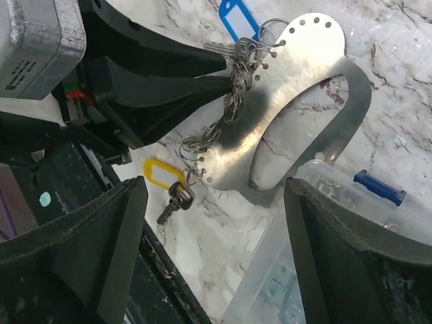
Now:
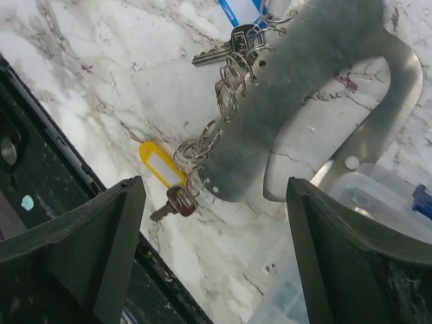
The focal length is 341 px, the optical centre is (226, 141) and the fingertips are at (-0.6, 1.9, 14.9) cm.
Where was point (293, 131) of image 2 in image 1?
[278, 132]
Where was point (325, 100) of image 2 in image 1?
[319, 110]
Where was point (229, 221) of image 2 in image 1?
[232, 214]
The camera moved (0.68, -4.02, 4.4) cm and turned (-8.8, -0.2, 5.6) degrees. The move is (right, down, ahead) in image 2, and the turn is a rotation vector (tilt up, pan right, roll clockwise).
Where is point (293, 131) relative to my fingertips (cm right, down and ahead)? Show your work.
In image 1: (278, 132)
Lens distortion: small
Without the rotation = (278, 132) rotated by (8.8, 0.2, -5.6) degrees = (276, 74)
Parallax in y = 74 - 131 = -57 px
Pixels from centre = 74 - 141 = -67 px
Depth = (focal length · move down - pixels from centre · move ahead) / parallax = (341 · (-4.02) - (-67) · 4.4) / (-57) = (-1370.82 - (-294.8)) / (-57) = -1076.02 / (-57) = 18.9 cm
Right of the camera = (x - centre x) · depth / focal length = (293 - 226) · 18.9 / 341 = 3.7 cm
Down from the camera = (y - centre y) · depth / focal length = (131 - 141) · 18.9 / 341 = -0.6 cm
From the fingertips = (right, down, depth) - fingertips = (3.7, -0.6, 18.9) - (-0.6, 1.9, 14.9) = (4.3, -2.5, 4.0) cm
Would the fingertips close on that exact spot? no
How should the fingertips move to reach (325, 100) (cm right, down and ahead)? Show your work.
In image 1: (319, 110)
Lens distortion: small
Without the rotation = (319, 110) rotated by (8.8, 0.2, -5.6) degrees = (317, 47)
Parallax in y = 47 - 100 = -53 px
Pixels from centre = 47 - 141 = -94 px
Depth = (focal length · move down - pixels from centre · move ahead) / parallax = (341 · (-4.02) - (-94) · 4.4) / (-53) = (-1370.82 - (-413.6)) / (-53) = -957.22 / (-53) = 18.1 cm
Right of the camera = (x - centre x) · depth / focal length = (325 - 226) · 18.1 / 341 = 5.3 cm
Down from the camera = (y - centre y) · depth / focal length = (100 - 141) · 18.1 / 341 = -2.2 cm
From the fingertips = (right, down, depth) - fingertips = (5.3, -2.2, 18.1) - (-0.6, 1.9, 14.9) = (5.9, -4.1, 3.2) cm
Would the fingertips close on that exact spot? no
